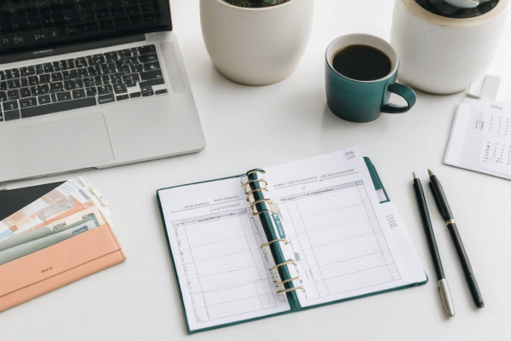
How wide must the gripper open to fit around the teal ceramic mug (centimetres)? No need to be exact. Roughly 9 cm.
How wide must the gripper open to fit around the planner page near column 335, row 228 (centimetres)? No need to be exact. Roughly 10 cm.
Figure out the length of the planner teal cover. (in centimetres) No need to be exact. Roughly 23 cm.
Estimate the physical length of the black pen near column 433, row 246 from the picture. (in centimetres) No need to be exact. Roughly 14 cm.
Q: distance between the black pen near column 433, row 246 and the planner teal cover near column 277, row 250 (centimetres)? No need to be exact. Roughly 15 cm.
